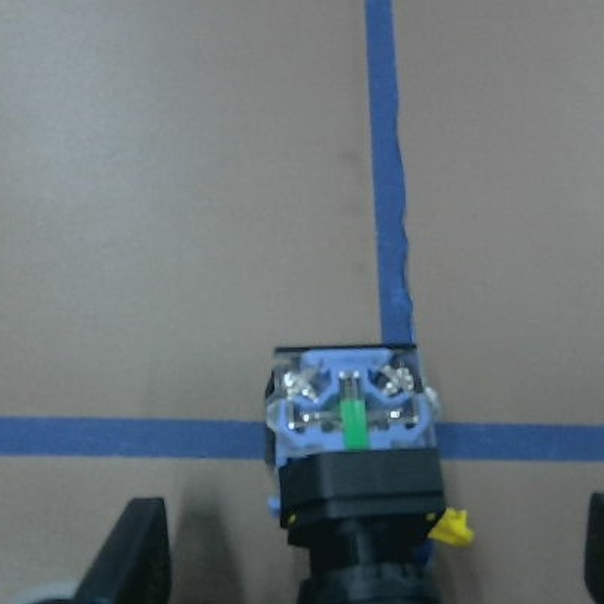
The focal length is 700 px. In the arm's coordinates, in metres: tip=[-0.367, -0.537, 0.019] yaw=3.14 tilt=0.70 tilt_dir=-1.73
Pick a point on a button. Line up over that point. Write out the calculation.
Button: pixel (352, 483)
Where the gripper would land: (375, 517)
Gap right in the picture ≈ -0.008 m
Gap up in the picture ≈ 0.001 m
Picture right, in the arm's axes = (cos(yaw), sin(yaw)) = (cos(3.14), sin(3.14)) = (-1.000, 0.002)
Picture up, in the arm's axes = (-sin(yaw), cos(yaw)) = (-0.002, -1.000)
Move = gap right * picture right + gap up * picture up = -0.008 * (-1.000, 0.002) + 0.001 * (-0.002, -1.000) = (0.008, -0.001) m
Target = tip + move = (-0.367, -0.537) + (0.008, -0.001) = (-0.359, -0.538) m
Distance to move = sqrt(0.008^2 + (-0.001)^2) = 0.008 m
Lined up before moving (within 0.02 m)? 0.008 < 0.02, so yes
